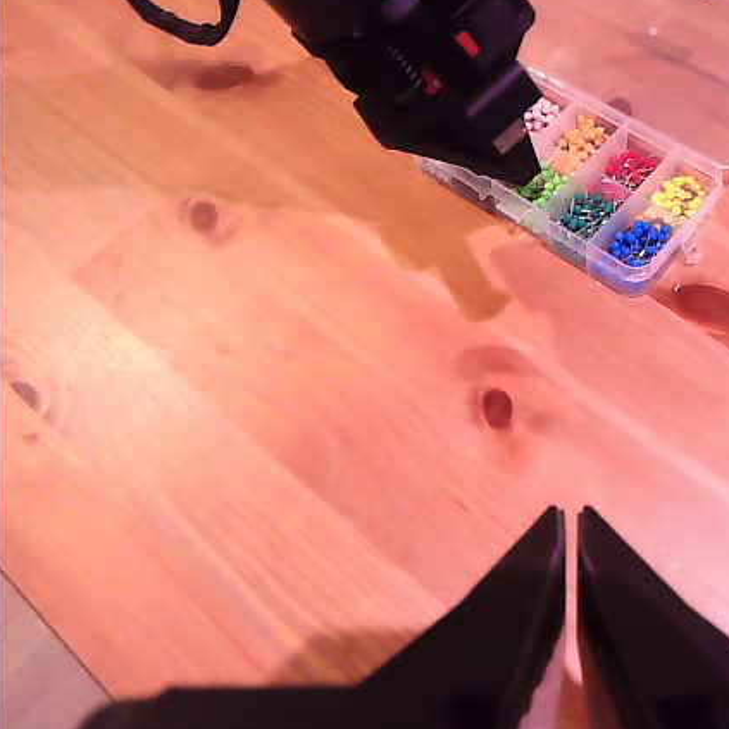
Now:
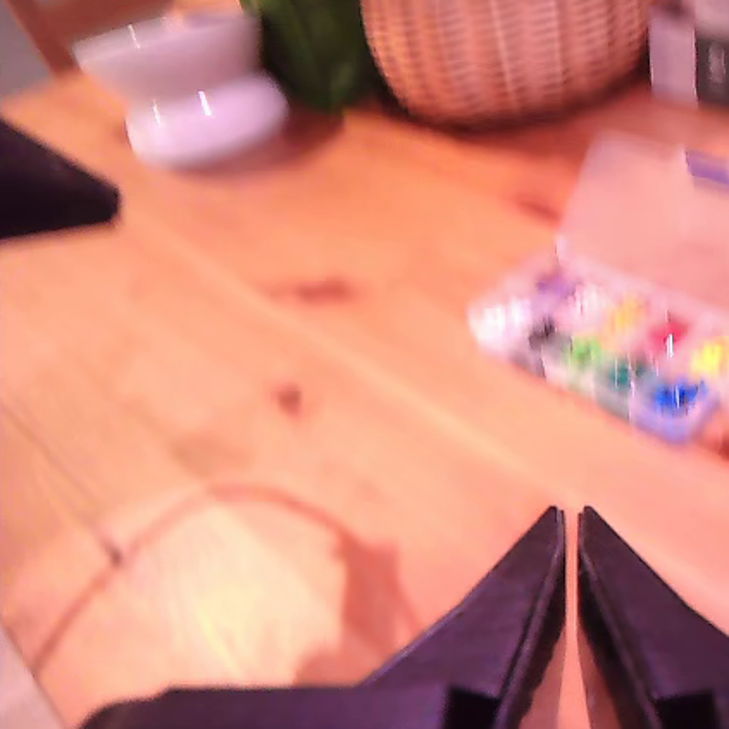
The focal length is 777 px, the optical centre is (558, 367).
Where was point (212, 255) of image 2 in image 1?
[82, 20]
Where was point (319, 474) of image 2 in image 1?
[250, 313]
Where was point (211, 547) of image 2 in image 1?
[140, 393]
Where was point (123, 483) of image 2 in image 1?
[24, 315]
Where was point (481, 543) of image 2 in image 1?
[433, 396]
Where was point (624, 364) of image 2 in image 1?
[581, 205]
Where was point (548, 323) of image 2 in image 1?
hidden
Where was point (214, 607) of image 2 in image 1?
[154, 459]
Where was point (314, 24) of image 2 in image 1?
out of view
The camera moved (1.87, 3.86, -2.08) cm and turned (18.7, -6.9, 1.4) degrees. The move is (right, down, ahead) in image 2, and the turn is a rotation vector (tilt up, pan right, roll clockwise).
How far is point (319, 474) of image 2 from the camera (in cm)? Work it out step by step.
In image 1: (250, 313)
Lens distortion: small
With the camera's turn undone = (250, 313) rotated by (-18.7, 6.9, -1.4) degrees = (348, 575)
Disparity in y = 575 - 474 = 101 px
Pixels from centre = 575 - 367 = 208 px
Depth = (focal length * move down - pixels from centre * move ahead) / disparity = (777 * 3.86 - 208 * (-2.08)) / 101 = (2999.22 - (-432.64)) / 101 = 3431.86 / 101 = 34.0 cm
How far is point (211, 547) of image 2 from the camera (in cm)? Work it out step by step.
In image 1: (140, 393)
Lens distortion: small
With the camera's turn undone = (140, 393) rotated by (-18.7, 6.9, -1.4) degrees = (235, 660)
Disparity in y = 660 - 547 = 113 px
Pixels from centre = 660 - 367 = 293 px
Depth = (focal length * move down - pixels from centre * move ahead) / disparity = (777 * 3.86 - 293 * (-2.08)) / 113 = (2999.22 - (-609.44)) / 113 = 3608.66 / 113 = 31.9 cm
